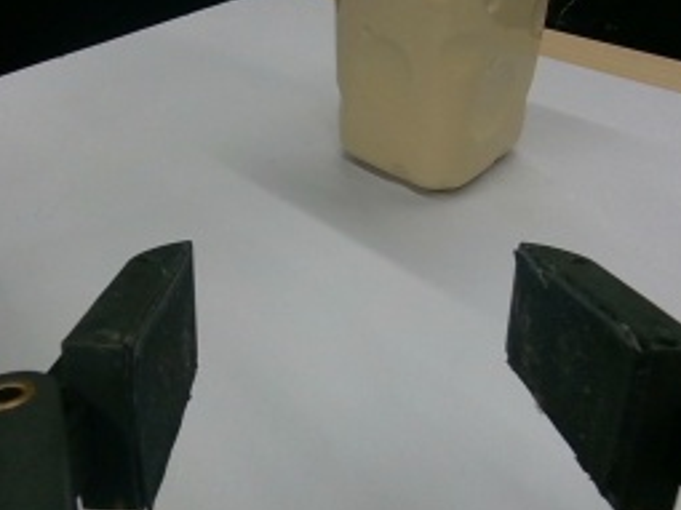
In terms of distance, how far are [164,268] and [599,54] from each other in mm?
485

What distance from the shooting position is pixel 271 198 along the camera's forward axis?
0.990ft

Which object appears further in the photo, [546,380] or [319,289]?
[319,289]

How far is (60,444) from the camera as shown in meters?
0.056

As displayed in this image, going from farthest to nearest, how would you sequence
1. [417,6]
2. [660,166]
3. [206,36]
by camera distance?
[206,36] → [660,166] → [417,6]

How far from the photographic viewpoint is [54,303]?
0.810 feet

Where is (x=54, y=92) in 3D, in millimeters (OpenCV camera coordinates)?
(-209, -119, 409)

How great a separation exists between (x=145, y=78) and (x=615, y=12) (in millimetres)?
1742

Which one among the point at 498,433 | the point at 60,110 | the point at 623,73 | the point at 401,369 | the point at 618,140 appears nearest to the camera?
the point at 498,433

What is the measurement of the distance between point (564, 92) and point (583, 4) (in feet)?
5.545

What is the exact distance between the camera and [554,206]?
0.292 meters

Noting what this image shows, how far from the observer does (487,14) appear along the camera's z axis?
0.238 m

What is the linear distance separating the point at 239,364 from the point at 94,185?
160 mm

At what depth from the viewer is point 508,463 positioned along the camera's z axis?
7.42 inches

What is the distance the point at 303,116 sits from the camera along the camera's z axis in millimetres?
371

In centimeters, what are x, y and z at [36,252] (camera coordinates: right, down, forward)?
(-14.8, -0.1, 27.3)

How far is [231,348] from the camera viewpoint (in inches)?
8.90

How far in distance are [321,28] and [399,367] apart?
36.2 centimetres

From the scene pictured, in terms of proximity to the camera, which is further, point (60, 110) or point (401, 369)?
point (60, 110)

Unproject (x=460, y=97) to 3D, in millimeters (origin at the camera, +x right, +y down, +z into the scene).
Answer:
(52, -69, 258)

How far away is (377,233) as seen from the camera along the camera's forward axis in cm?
27.8

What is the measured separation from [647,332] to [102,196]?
0.292 metres

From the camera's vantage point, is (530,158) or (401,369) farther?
(530,158)
